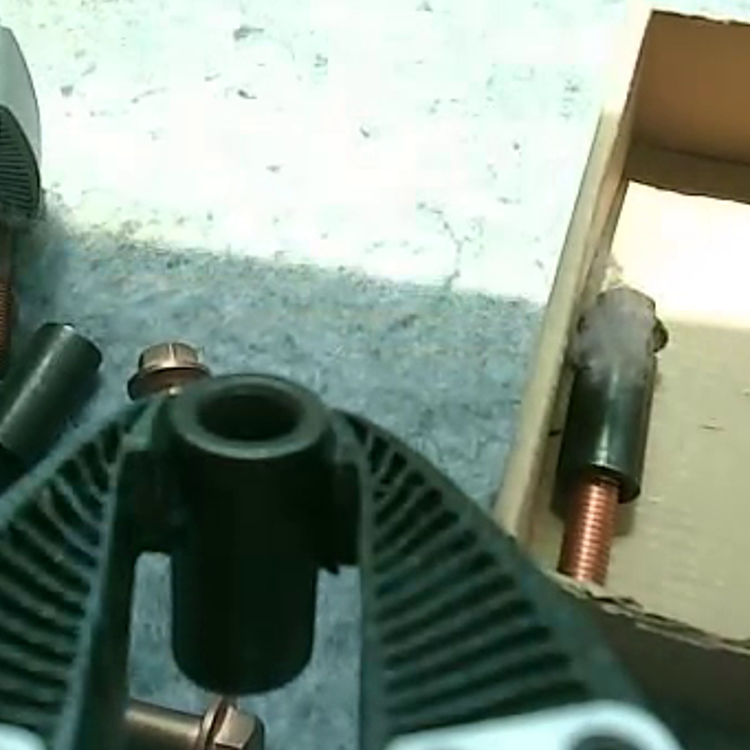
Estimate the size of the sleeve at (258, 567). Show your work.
Physical size ~ 3.9 cm
Endpoints: (236, 375), (272, 690)
Size in the image = sqrt((272 - 236)**2 + (690 - 375)**2) = 317 px
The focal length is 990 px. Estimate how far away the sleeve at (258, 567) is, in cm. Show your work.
Distance from the camera = focal length * physical size / size in the image = 990 * 3.9 / 317 = 12.2 cm
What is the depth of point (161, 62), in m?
0.331
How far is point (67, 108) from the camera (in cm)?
32.0
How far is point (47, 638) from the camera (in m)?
0.086
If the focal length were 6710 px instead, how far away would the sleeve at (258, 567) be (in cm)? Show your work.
Distance from the camera = focal length * physical size / size in the image = 6710 * 3.9 / 317 = 82.6 cm
